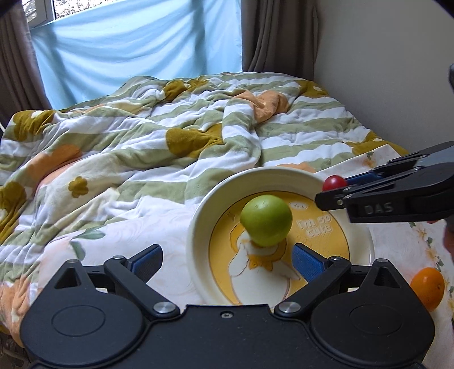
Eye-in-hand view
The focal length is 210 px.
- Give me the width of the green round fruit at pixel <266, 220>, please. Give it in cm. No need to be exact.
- 5 cm.
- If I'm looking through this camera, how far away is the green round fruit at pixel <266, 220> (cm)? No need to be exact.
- 19 cm.
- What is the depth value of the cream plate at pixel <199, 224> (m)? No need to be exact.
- 0.21 m.
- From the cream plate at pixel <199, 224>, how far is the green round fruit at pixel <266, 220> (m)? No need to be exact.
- 0.07 m.
